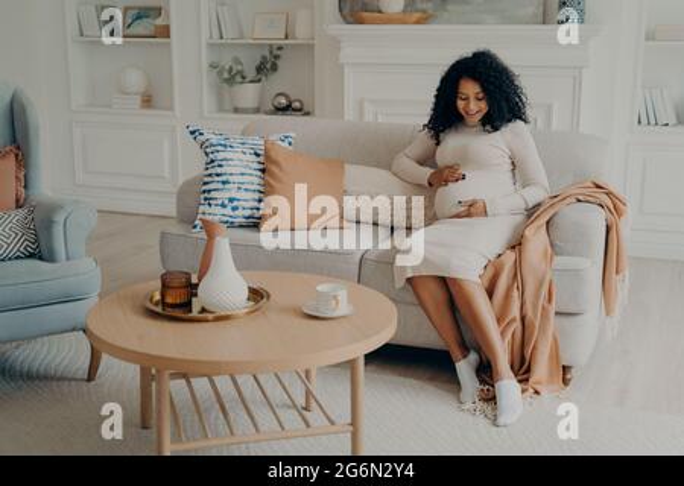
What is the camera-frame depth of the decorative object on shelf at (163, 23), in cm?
571.7
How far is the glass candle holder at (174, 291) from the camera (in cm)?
243.2
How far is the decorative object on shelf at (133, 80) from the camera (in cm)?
584.0
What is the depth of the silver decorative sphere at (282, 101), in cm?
553.5
